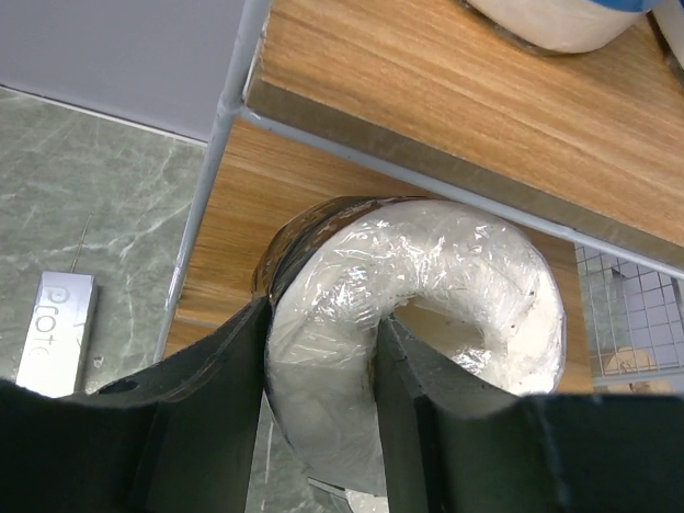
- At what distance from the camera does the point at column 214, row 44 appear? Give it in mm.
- 404 mm
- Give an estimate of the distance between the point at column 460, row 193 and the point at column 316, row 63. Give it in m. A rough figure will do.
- 0.04 m
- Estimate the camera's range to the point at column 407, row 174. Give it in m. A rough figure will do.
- 0.10 m
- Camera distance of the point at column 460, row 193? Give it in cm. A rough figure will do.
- 10 cm
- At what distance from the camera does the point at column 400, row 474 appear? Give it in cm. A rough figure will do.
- 8 cm
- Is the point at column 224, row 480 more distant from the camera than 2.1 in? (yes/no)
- yes
